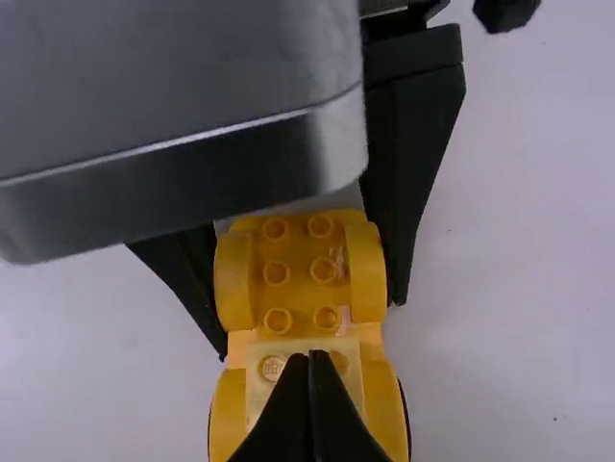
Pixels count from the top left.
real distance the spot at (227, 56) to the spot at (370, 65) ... 66 millimetres
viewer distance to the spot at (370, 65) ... 89 millimetres
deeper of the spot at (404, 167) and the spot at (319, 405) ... the spot at (404, 167)
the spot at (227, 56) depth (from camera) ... 32 millimetres
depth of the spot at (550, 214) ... 154 millimetres
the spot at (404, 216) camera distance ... 116 millimetres
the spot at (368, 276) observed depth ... 112 millimetres
